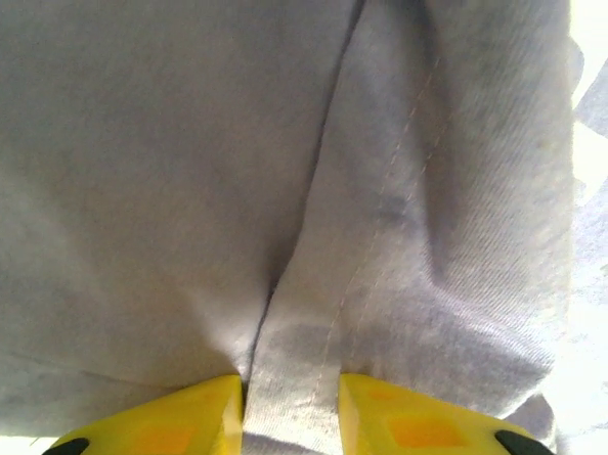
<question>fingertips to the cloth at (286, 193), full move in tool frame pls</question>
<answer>0.1cm left; 4.6cm up; 0.7cm forward</answer>
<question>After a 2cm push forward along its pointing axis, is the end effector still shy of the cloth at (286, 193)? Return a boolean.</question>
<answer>False</answer>
